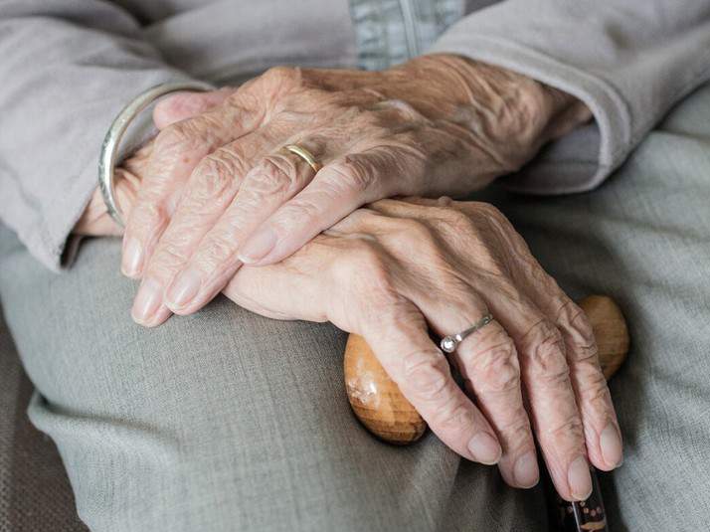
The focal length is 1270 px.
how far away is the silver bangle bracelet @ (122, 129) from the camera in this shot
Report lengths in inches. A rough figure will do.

20 in

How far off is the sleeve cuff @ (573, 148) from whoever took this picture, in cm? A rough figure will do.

56 cm

